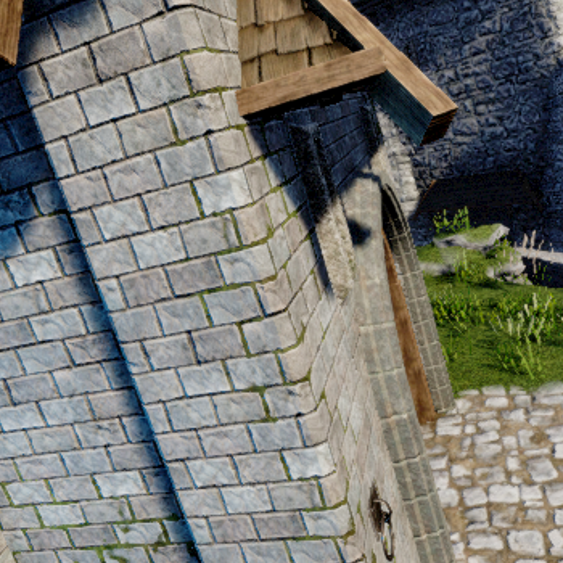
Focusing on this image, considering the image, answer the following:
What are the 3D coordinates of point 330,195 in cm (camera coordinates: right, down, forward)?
(37, -66, 378)

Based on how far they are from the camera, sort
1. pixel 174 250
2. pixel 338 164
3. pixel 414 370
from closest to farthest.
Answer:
pixel 174 250, pixel 338 164, pixel 414 370

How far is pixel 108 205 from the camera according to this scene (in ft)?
8.60

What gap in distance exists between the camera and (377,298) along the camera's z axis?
166 inches

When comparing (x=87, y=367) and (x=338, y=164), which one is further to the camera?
(x=338, y=164)

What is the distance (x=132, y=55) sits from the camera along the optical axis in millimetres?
2304

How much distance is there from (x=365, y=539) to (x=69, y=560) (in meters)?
2.17

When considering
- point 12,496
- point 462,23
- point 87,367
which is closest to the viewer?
point 87,367

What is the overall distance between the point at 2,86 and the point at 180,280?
4.82 feet

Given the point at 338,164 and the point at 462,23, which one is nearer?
the point at 338,164

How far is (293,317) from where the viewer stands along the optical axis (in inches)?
106

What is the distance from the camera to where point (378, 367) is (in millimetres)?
4172

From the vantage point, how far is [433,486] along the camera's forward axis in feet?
14.6

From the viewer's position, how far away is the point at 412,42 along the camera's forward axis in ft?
72.1

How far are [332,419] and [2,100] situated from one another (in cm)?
253

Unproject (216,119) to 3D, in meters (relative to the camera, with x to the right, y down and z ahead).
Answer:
(-0.30, -0.76, 2.32)

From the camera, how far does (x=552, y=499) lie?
5845 millimetres

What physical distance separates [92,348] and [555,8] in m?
21.2

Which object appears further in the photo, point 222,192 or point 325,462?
point 325,462

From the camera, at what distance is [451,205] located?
23289mm

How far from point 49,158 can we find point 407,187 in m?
24.2

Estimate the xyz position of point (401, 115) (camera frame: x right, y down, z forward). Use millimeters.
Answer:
(553, -772, 2261)

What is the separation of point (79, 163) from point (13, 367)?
1.59m
